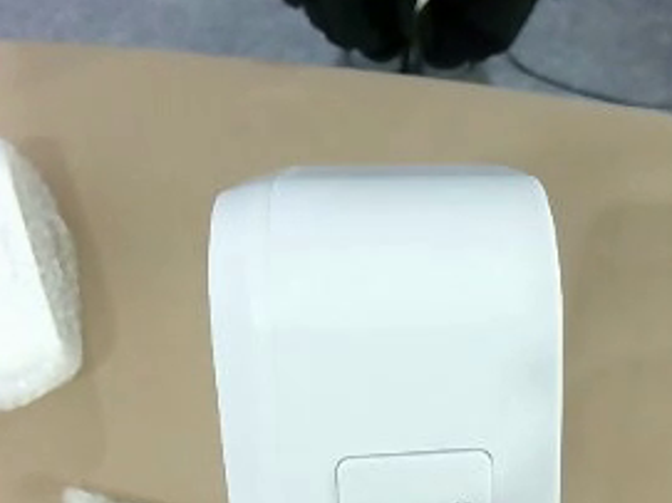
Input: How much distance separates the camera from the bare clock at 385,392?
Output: 10.7cm
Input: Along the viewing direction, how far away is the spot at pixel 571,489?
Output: 52.5cm
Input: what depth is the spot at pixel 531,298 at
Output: 10.6cm
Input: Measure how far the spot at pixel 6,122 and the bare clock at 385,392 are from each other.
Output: 53.2cm
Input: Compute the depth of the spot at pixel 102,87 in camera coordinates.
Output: 57.1cm
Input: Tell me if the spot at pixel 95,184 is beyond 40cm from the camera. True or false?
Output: true
